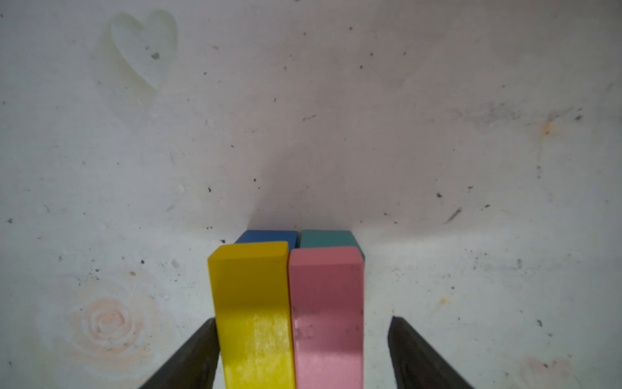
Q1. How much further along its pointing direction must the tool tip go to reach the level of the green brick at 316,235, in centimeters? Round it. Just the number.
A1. 4

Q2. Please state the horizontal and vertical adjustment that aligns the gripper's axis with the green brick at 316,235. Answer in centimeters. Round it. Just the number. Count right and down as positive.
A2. (1, -2)

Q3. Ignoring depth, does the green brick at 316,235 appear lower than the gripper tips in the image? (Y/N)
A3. N

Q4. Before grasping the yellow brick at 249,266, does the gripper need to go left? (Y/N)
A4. Y

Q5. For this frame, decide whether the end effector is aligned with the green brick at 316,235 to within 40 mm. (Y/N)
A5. Y

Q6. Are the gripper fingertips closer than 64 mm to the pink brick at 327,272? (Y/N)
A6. Y

